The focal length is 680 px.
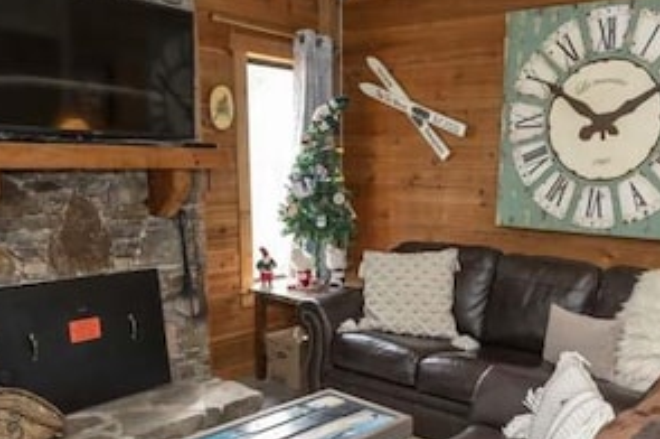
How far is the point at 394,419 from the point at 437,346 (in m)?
0.97

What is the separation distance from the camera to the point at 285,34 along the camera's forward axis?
460 centimetres

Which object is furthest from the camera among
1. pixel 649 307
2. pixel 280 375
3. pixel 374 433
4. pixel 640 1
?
pixel 280 375

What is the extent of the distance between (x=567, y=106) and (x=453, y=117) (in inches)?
30.4

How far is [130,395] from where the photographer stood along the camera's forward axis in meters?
3.65

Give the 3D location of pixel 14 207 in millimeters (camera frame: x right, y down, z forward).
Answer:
(-1477, -37, 3401)

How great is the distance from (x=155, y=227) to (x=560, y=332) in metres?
2.28

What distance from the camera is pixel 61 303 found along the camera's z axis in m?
3.47

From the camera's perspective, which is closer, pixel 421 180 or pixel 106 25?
pixel 106 25

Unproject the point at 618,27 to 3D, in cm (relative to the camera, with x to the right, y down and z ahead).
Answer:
(149, -97, 349)

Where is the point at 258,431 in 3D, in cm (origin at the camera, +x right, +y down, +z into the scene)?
(-25, 77, 239)

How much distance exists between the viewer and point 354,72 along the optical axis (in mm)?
4802

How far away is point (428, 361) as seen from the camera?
10.5 ft

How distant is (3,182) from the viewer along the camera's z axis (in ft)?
11.1

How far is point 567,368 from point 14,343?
256cm

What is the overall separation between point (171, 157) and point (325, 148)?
41.9 inches

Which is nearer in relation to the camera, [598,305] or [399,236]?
[598,305]

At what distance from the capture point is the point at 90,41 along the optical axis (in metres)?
3.40

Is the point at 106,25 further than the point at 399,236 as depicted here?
No

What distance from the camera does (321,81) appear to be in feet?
15.3

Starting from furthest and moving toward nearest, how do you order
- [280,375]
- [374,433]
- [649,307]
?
1. [280,375]
2. [649,307]
3. [374,433]

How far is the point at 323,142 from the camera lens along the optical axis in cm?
435

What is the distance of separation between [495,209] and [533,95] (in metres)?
0.69
